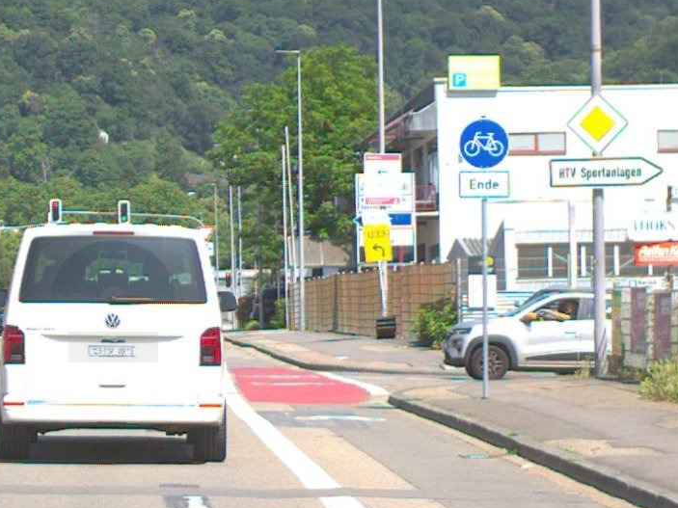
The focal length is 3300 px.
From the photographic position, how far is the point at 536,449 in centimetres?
2953

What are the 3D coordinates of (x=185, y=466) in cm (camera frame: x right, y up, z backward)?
(-124, -170, -2656)

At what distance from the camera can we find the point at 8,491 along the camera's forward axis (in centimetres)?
2314

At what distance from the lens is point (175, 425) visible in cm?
2610

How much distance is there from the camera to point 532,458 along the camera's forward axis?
2887 centimetres

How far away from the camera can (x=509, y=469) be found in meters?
27.2

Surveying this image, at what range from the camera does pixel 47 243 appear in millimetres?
26169

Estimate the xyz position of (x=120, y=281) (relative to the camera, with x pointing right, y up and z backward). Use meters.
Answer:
(-1.74, -0.22, -26.15)

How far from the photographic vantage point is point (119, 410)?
2605cm

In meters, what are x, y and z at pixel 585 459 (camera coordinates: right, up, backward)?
(1.97, -1.63, -26.56)

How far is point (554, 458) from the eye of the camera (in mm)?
28360

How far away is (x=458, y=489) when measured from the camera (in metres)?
24.5
